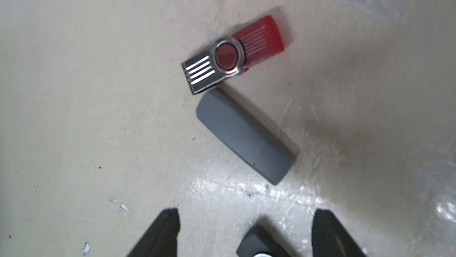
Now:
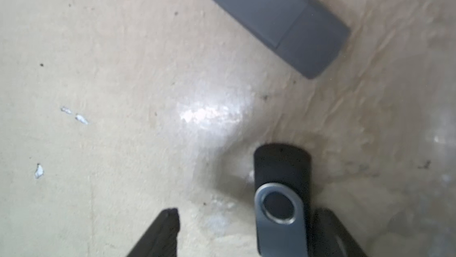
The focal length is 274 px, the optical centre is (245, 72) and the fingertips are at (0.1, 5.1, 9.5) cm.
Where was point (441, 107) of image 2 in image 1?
[352, 204]
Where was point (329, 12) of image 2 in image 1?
[282, 145]
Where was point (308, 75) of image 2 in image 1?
[273, 182]
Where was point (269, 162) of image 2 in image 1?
[257, 238]
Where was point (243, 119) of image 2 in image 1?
[236, 209]
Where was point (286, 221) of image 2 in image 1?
out of view
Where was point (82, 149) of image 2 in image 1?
[123, 230]
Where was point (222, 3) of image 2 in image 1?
[220, 137]
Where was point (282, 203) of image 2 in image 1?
out of view
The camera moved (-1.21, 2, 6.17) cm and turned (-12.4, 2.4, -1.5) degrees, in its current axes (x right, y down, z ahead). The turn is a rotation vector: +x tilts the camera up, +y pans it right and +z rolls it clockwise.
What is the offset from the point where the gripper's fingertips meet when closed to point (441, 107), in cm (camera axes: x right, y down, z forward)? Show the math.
In image 1: (352, 204)
Lens distortion: small
Without the rotation = (352, 204) rotated by (12.4, -2.4, 1.5) degrees = (329, 138)
Disparity in x = 329 − 441 = -112 px
Pixels from centre = 329 − 245 = 84 px
Depth = (focal length × move right − pixels from centre × move ahead) ÷ disparity = (274 × (-1.21) − 84 × 6.17) ÷ (-112) = (-331.54 − 518.28) ÷ (-112) = -849.82 ÷ (-112) = 7.6 cm
Right of the camera = (x − centre x) × depth ÷ focal length = (441 − 245) × 7.6 ÷ 274 = 5.4 cm
Down from the camera = (y − centre y) × depth ÷ focal length = (107 − 72) × 7.6 ÷ 274 = 1.0 cm
From the fingertips = (right, down, depth) − fingertips = (5.4, 1.0, 7.6) − (0.1, 5.1, 9.5) = (5.3, -4.1, -1.9) cm
Between the fingers? no
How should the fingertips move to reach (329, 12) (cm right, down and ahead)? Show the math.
In image 1: (282, 145)
Lens distortion: small, but non-square pixels can throw off triangulation
Estimated depth ≈ 7.7 cm
Right of the camera = (x − centre x) × depth ÷ focal length = (329 − 245) × 7.7 ÷ 274 = 2.4 cm
Down from the camera = (y − centre y) × depth ÷ focal length = (12 − 72) × 7.7 ÷ 274 = -1.7 cm
From the fingertips = (right, down, depth) − fingertips = (2.4, -1.7, 7.7) − (0.1, 5.1, 9.5) = (2.3, -6.8, -1.8) cm
Between the fingers? no
